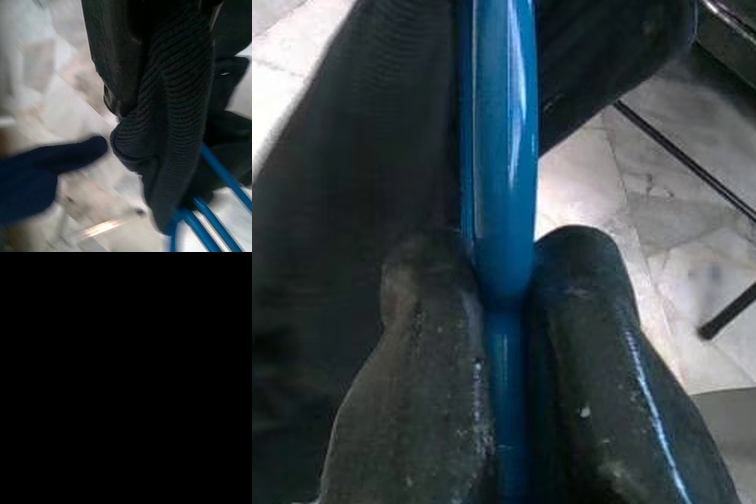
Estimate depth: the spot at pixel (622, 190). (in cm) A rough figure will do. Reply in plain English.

Somewhere near 102 centimeters.

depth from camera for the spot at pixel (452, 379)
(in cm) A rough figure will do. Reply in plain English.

Roughly 6 centimeters from the viewpoint.

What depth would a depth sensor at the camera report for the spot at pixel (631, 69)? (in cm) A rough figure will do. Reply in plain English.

Roughly 14 centimeters.

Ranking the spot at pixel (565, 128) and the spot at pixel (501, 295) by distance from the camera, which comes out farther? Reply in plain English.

The spot at pixel (565, 128), I'd say.

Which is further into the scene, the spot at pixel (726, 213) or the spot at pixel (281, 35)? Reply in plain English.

That's the spot at pixel (726, 213).

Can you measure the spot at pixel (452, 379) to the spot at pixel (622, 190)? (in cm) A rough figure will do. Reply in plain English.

It's about 98 centimeters.

